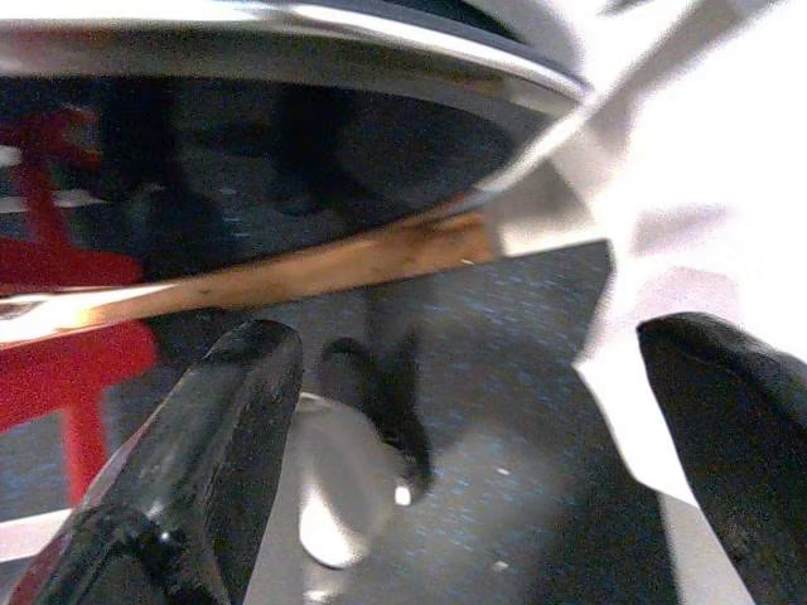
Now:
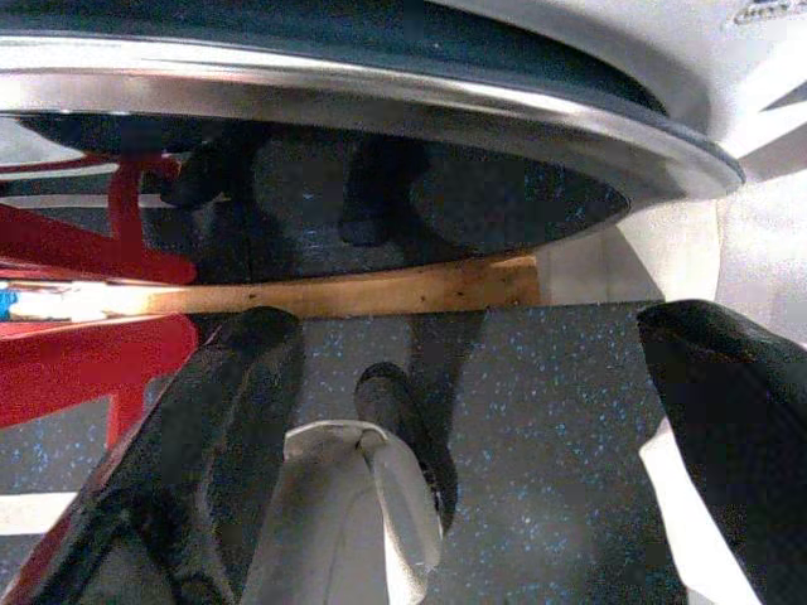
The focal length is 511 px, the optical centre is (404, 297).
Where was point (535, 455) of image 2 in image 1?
[502, 408]
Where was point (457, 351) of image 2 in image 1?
[412, 316]
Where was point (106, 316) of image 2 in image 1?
[56, 330]
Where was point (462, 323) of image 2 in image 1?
[414, 288]
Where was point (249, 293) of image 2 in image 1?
[200, 287]
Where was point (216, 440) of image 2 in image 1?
on the gripper
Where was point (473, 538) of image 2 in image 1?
[453, 496]
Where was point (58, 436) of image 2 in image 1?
[26, 460]
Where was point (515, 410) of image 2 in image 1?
[477, 366]
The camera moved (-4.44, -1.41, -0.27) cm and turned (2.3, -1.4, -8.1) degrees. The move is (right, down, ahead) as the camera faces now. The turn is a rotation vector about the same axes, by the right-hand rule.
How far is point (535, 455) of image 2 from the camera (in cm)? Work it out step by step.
Same point in image 1: (502, 408)
Lens distortion: small
With the camera's turn undone = (502, 408) rotated by (-2.3, 1.4, 8.1) degrees = (498, 444)
Disparity in x = 498 - 535 = -37 px
Pixels from centre = 498 - 404 = 94 px
Depth = (focal length * move right - pixels from centre * move ahead) / disparity = (511 * (-4.44) - 94 * (-0.27)) / (-37) = (-2268.84 - (-25.38)) / (-37) = -2243.46 / (-37) = 60.6 cm
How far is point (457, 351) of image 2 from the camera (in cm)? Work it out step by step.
Same point in image 1: (412, 316)
Lens distortion: small
With the camera's turn undone = (412, 316) rotated by (-2.3, 1.4, 8.1) degrees = (420, 338)
Disparity in x = 420 - 457 = -37 px
Pixels from centre = 420 - 404 = 16 px
Depth = (focal length * move right - pixels from centre * move ahead) / disparity = (511 * (-4.44) - 16 * (-0.27)) / (-37) = (-2268.84 - (-4.32)) / (-37) = -2264.52 / (-37) = 61.2 cm
